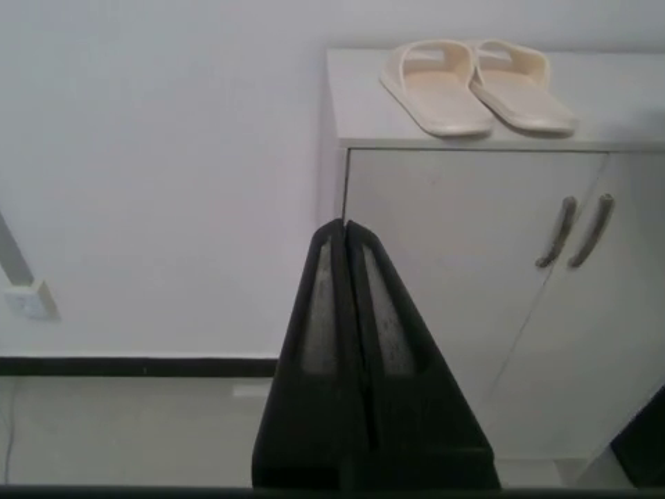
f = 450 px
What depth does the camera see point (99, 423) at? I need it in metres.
0.828 m from the camera.

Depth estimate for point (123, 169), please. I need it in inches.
Depth: 24.5 in.

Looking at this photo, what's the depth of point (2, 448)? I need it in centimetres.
About 77.9 cm.

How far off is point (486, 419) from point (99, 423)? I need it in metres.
My estimate is 0.698 m.

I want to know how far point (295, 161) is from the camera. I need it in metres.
About 0.637 m from the camera.

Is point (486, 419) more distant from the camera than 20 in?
yes

